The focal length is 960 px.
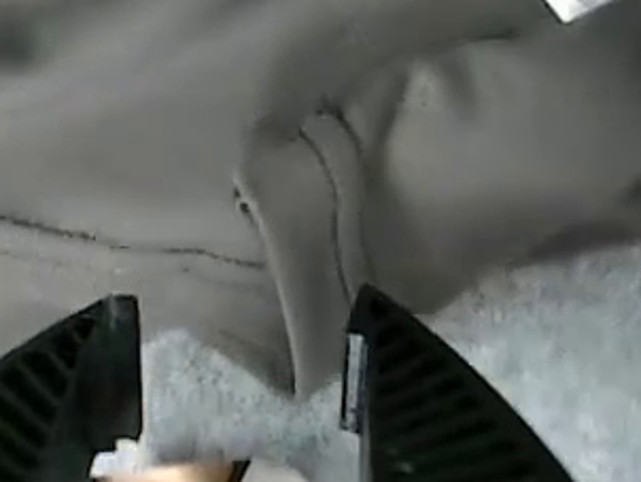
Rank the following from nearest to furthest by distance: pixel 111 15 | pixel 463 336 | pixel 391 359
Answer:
pixel 391 359 → pixel 111 15 → pixel 463 336

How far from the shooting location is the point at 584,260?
208 millimetres

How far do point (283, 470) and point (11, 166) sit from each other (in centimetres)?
9.4

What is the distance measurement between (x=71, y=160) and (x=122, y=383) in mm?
66

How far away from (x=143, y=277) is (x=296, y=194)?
3.7 cm

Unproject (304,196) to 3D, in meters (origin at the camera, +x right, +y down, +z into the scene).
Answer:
(-0.003, -0.008, 0.180)

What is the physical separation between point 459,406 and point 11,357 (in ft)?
0.17

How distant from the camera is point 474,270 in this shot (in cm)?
19.7

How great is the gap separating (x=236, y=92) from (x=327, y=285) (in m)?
0.04

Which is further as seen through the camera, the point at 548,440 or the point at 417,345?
the point at 548,440

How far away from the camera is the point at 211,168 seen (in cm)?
18.1

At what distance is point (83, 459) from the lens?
11.6cm

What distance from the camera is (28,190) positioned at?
17.9 centimetres

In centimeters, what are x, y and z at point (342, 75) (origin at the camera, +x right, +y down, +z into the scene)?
(0.4, -3.0, 17.8)

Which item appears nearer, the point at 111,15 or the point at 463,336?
the point at 111,15

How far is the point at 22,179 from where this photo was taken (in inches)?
6.98

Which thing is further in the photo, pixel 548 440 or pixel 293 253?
pixel 548 440

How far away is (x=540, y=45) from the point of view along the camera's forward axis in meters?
0.18

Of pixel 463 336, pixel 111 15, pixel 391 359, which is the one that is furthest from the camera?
pixel 463 336

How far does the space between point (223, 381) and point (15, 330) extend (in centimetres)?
4.6

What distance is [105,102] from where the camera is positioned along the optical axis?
171mm

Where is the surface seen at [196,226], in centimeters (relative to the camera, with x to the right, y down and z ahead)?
(-2.4, -0.3, 18.6)

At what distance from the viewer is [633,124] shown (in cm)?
18.5
